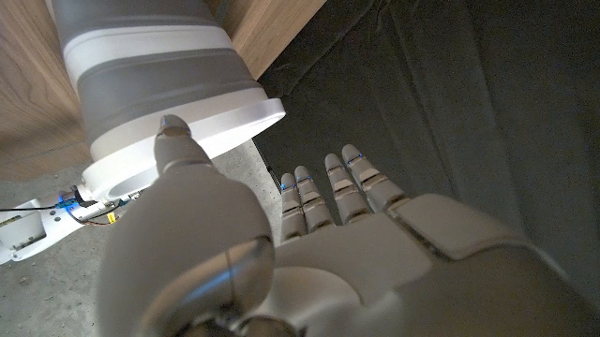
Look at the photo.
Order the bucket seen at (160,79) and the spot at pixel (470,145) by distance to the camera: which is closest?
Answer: the bucket seen at (160,79)
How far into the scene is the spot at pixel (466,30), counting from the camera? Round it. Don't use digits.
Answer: fourteen inches
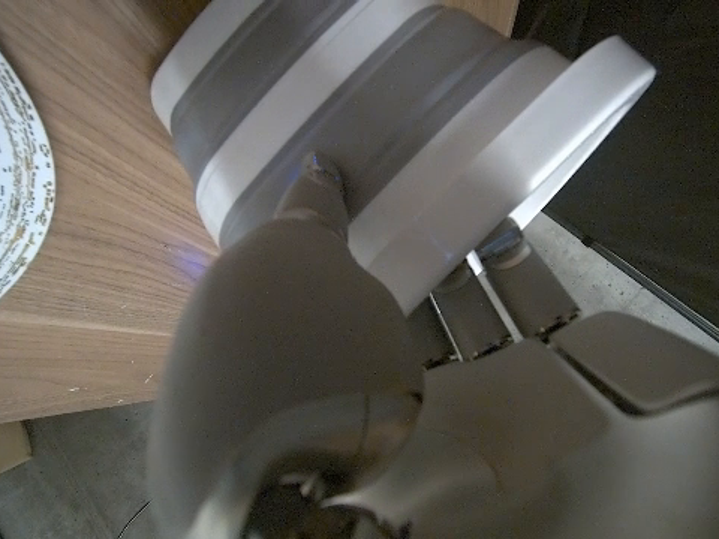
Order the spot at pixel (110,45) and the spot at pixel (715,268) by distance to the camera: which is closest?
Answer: the spot at pixel (110,45)
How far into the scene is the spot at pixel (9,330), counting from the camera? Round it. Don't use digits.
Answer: eleven inches
